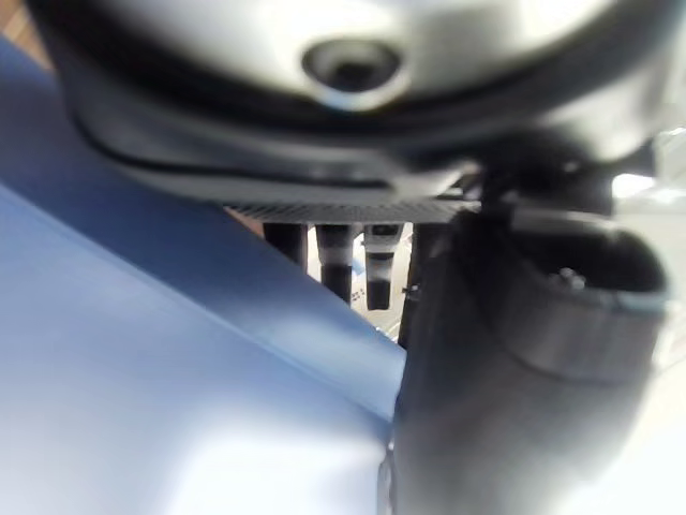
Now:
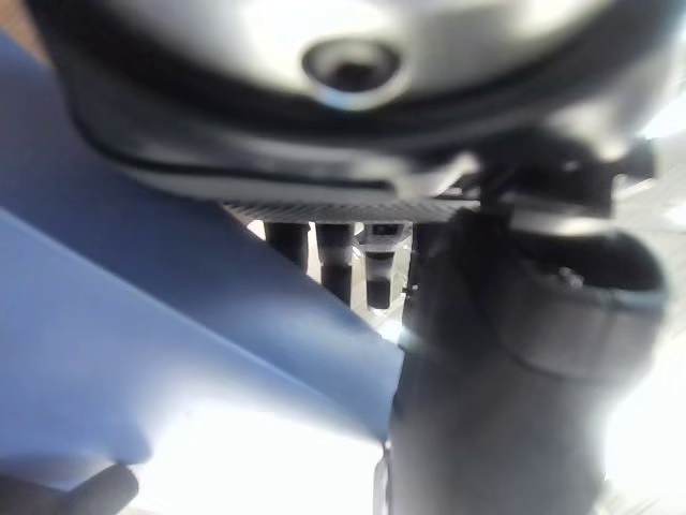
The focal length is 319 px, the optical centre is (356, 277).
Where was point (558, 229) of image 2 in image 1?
moved
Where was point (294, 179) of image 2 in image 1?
on the gripper
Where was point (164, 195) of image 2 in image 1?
on the gripper
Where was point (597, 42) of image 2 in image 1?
on the gripper
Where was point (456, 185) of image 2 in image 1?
on the gripper
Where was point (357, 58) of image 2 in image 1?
moved
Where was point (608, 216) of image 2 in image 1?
on the gripper
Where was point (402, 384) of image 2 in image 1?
on the gripper
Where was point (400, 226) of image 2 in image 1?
on the gripper
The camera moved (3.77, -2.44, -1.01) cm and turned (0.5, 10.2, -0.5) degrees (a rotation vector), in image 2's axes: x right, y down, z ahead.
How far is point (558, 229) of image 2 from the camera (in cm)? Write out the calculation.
Match in image 1: it moved, so can't triangulate
Estimated depth ≈ 4.9 cm
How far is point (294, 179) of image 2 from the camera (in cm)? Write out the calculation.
Match in image 1: it moves with the camera, so can't triangulate
Estimated depth ≈ 5.5 cm
